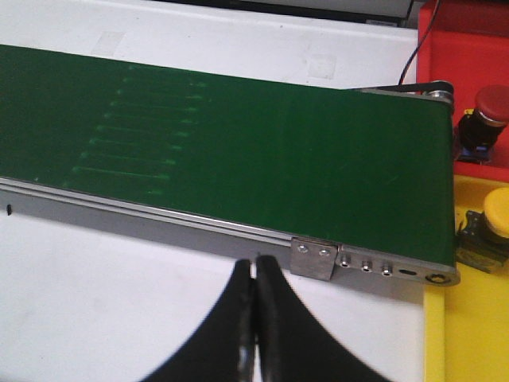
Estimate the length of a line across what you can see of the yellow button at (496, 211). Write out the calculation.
Actual size ≈ 3.2 cm
Edges: (496, 189), (496, 234)
Size in pixels = 234 − 189 = 45 px
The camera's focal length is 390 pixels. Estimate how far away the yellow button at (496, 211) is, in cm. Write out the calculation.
Distance from the camera = focal length × actual size / size in pixels = 390 × 3.2 / 45 = 27.7 cm
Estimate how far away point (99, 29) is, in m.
0.533
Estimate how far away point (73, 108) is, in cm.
35.9
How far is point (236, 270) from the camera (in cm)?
10.3
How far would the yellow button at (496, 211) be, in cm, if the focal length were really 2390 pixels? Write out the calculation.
Distance from the camera = focal length × actual size / size in pixels = 2390 × 3.2 / 45 = 170.0 cm
